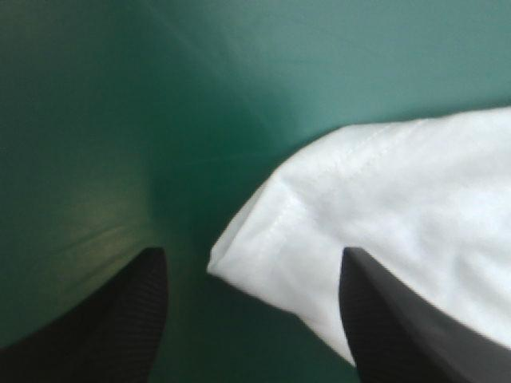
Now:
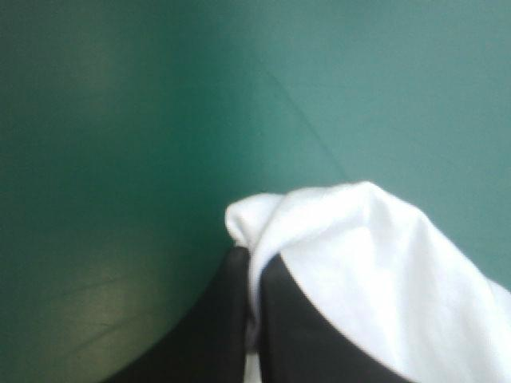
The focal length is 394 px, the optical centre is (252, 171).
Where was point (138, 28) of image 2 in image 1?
out of view
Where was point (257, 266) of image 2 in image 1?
moved
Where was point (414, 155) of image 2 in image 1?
[332, 58]
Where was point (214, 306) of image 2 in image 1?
on the gripper
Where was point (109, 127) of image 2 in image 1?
out of view
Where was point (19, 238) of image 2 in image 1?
out of view
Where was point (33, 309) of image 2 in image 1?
out of view
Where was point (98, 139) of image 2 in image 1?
out of view
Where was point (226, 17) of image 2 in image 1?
out of view
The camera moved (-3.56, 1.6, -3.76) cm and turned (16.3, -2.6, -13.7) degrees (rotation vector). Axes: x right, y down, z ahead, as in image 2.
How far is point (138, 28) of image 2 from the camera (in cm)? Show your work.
Match in image 1: out of view, so can't triangulate
Depth ≈ 20.5 cm
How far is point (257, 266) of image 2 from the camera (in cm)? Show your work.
Match in image 1: it moved, so can't triangulate
Depth ≈ 10.3 cm
